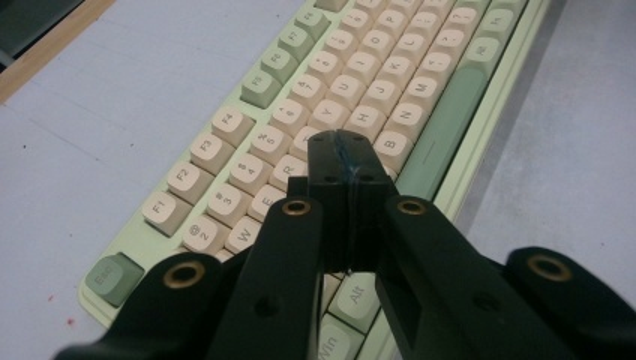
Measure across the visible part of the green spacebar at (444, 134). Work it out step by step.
Physical span ~ 1.8 cm
Endpoints: (426, 125), (460, 142)
Span in the image = sqrt((460 - 426)**2 + (142 - 125)**2) = 38 px
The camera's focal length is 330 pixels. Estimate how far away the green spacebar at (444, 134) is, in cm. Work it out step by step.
Distance from the camera = focal length * physical span / span in the image = 330 * 1.8 / 38 = 15.6 cm
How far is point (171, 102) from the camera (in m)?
0.250
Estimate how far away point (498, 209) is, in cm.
16.0
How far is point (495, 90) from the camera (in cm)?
16.7
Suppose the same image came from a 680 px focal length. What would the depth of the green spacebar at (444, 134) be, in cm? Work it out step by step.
Distance from the camera = focal length * physical span / span in the image = 680 * 1.8 / 38 = 32.2 cm
